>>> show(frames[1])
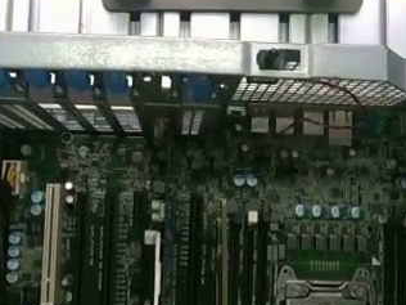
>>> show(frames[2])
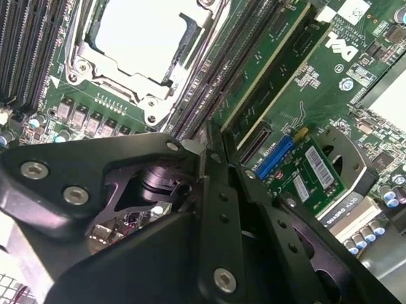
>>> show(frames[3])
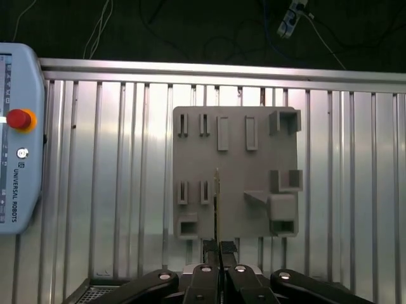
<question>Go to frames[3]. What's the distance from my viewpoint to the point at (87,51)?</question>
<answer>about 125.7 cm</answer>
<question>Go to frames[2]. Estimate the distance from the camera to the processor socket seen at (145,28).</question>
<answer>about 15.8 cm</answer>
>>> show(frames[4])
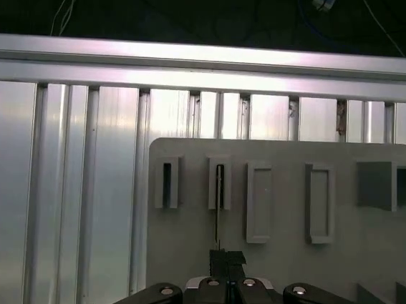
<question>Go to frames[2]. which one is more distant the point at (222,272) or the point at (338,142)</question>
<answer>the point at (338,142)</answer>
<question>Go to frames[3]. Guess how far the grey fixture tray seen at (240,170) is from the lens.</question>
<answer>about 41.6 cm</answer>
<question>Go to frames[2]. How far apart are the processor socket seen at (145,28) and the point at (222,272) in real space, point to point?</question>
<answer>about 13.7 cm</answer>
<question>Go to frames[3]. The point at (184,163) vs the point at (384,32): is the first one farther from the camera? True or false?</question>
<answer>false</answer>
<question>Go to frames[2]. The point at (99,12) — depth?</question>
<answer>about 15.5 cm</answer>
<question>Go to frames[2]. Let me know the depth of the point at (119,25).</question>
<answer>about 15.7 cm</answer>
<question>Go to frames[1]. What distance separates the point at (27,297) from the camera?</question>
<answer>about 35.1 cm</answer>
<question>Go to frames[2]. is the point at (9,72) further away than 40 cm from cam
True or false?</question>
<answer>false</answer>
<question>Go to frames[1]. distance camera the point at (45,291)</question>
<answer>about 34.4 cm</answer>
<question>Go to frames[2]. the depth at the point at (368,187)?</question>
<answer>about 13.5 cm</answer>
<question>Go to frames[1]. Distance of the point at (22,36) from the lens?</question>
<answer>about 22.6 cm</answer>
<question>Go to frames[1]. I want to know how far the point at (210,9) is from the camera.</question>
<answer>about 40.7 cm</answer>
